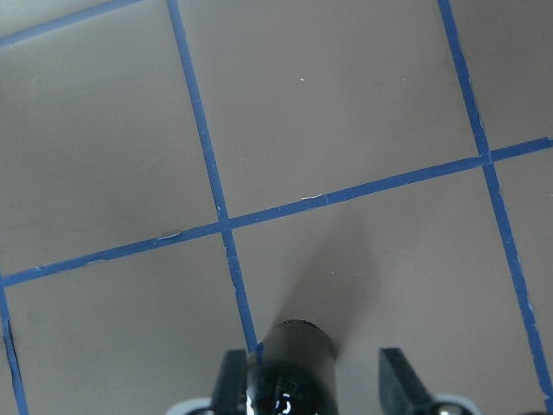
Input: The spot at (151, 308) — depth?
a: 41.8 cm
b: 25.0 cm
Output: a
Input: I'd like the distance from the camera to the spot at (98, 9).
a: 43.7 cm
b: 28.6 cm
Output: a
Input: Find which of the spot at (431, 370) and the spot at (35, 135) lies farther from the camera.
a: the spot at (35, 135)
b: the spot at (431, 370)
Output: a
